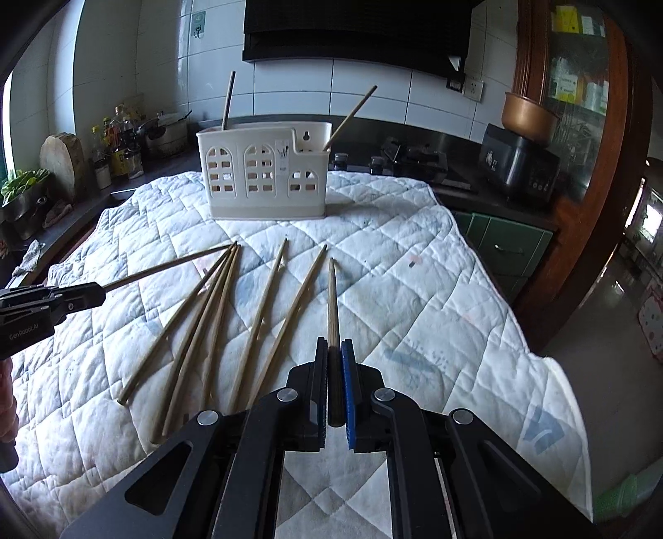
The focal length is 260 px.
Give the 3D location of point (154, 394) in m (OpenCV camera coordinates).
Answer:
(-0.150, 0.095, 0.164)

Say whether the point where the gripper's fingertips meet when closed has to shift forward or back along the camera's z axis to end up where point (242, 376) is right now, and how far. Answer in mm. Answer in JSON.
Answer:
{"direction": "forward", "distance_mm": 60}

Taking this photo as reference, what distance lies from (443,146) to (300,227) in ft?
3.237

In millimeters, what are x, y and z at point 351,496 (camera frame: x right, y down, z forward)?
(14, 144, 127)

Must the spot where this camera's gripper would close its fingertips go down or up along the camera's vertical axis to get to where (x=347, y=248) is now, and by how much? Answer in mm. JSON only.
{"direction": "up", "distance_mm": 82}

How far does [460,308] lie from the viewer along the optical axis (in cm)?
26.6

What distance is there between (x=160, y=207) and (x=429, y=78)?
3.690 feet

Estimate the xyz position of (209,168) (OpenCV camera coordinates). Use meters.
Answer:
(-0.181, -0.170, 0.326)

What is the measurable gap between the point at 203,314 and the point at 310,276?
0.123 meters

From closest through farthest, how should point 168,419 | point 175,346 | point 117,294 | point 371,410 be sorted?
1. point 371,410
2. point 168,419
3. point 175,346
4. point 117,294

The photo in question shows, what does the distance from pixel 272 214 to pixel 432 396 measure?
32.9 cm

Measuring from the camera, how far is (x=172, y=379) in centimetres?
17.4

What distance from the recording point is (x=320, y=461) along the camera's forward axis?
14.6 centimetres

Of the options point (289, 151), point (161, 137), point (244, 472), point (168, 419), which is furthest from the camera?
point (161, 137)

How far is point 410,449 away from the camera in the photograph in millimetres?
54

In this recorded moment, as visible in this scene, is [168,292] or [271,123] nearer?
[168,292]

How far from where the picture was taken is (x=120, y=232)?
1.152 ft

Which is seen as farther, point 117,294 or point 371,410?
point 117,294

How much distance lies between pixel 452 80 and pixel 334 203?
0.975m

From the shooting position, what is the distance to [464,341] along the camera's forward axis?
231 mm

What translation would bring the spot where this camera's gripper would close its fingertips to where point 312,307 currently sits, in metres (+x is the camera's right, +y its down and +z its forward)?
(-0.019, -0.011, 0.127)

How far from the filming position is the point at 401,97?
2.825ft

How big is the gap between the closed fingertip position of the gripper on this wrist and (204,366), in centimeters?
13.3

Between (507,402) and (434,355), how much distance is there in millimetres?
88

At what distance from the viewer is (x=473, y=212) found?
2.120 ft

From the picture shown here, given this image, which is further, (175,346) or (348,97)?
(348,97)

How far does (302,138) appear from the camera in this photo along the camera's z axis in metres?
0.356
